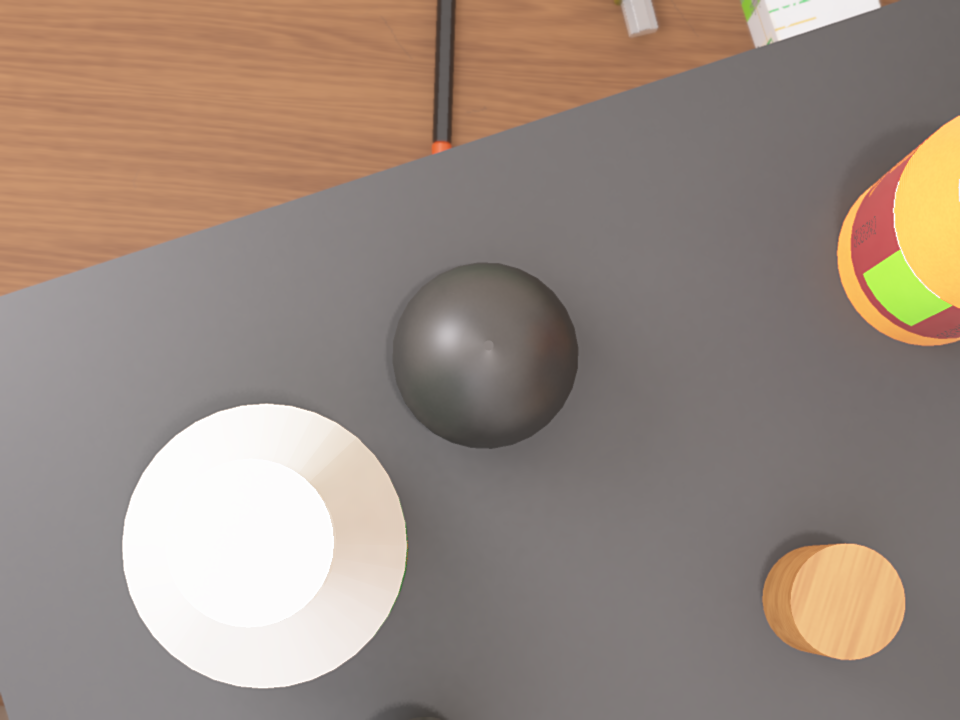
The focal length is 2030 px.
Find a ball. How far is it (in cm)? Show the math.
Location: (485, 355)
Endpoints: (480, 447), (490, 263)
Span in pixels = √((490 − 480)² + (447 − 263)²) = 184 px
Actual span ≈ 4.2 cm
Distance = focal length × actual span ÷ span in pixels = 2030 × 4.2 ÷ 184 = 46.3 cm
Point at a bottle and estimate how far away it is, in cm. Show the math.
Location: (265, 546)
Endpoints: (164, 646), (364, 446)
Span in pixels = √((364 − 164)² + (646 − 446)²) = 283 px
Actual span ≈ 5.5 cm
Distance = focal length × actual span ÷ span in pixels = 2030 × 5.5 ÷ 283 = 39.5 cm
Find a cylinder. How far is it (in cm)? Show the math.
Location: (834, 600)
Endpoints: (834, 544), (834, 657)
Span in pixels = 657 − 544 = 113 px
Actual span ≈ 2.5 cm
Distance = focal length × actual span ÷ span in pixels = 2030 × 2.5 ÷ 113 = 44.9 cm
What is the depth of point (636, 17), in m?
0.848
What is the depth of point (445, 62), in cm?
84.9
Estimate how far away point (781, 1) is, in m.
0.820
